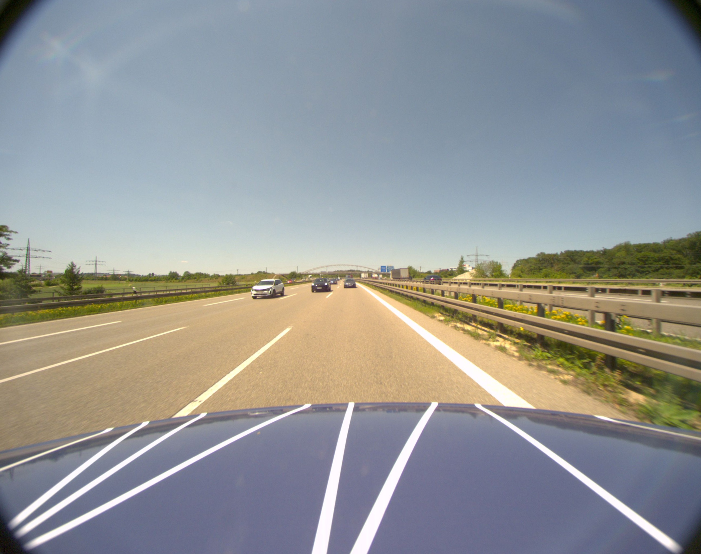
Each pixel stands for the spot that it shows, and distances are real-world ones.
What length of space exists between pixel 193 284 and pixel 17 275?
22.2 meters

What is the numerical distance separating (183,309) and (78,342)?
27.7ft

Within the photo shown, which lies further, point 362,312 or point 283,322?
point 362,312

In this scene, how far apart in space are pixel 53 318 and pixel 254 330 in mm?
11190

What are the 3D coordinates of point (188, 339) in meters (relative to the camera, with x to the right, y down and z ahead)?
(-4.83, 1.75, 7.28)

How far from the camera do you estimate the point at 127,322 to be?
421 inches

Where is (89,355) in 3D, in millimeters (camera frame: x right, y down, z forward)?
(-6295, 1817, 5909)

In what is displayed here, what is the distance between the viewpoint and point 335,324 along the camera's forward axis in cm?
872

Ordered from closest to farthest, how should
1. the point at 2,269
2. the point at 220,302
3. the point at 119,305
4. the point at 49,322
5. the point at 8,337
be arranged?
the point at 8,337
the point at 49,322
the point at 119,305
the point at 220,302
the point at 2,269

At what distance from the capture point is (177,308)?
1573 cm

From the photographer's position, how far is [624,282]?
2461cm

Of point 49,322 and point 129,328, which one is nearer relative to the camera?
point 129,328

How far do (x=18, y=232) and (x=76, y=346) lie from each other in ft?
97.1

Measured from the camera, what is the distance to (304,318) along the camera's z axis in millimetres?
10321

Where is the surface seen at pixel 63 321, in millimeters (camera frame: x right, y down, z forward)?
(-13538, 1952, 11574)

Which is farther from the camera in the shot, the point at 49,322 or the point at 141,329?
the point at 49,322

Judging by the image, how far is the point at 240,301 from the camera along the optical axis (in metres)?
19.9

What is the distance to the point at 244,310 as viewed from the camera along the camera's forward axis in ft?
45.0

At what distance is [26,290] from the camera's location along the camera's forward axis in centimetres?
2702

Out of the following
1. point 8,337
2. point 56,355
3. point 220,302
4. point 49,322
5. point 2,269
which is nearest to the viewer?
point 56,355

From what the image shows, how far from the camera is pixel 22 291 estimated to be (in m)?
26.9

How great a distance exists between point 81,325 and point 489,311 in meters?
17.0

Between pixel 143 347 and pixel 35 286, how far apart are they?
36.5 m
